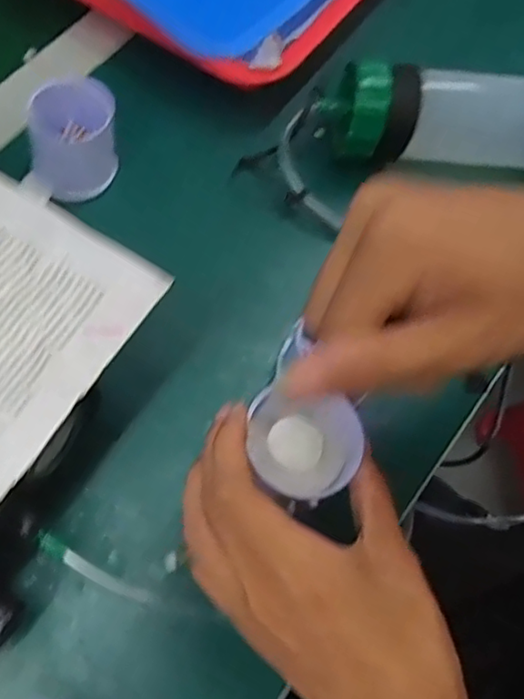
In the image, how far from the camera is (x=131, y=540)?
1.049 feet

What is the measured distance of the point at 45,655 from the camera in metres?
0.29

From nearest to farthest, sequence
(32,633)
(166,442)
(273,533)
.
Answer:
(273,533)
(32,633)
(166,442)

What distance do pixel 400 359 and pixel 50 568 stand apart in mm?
216

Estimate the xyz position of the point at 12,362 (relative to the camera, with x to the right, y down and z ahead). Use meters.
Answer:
(-0.110, 0.006, 0.255)

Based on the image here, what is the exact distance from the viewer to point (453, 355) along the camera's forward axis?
20.5 cm

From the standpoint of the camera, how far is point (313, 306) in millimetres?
217

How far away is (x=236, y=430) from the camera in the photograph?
250 millimetres

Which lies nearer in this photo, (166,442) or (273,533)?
(273,533)

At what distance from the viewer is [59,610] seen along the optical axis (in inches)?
11.80

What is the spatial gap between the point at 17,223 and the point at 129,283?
63mm

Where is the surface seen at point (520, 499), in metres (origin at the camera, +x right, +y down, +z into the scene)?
(0.430, 0.258, 1.105)

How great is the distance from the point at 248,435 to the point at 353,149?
0.23 meters

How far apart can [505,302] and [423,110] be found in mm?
256

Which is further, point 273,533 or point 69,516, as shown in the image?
point 69,516

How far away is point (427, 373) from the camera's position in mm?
207

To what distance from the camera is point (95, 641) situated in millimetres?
298

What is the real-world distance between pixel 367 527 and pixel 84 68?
0.40 meters

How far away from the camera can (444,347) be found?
0.20 m

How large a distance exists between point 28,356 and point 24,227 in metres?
0.07

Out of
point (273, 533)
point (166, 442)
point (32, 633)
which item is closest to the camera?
point (273, 533)

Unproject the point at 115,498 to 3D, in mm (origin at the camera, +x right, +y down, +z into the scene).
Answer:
(-82, 82, 324)
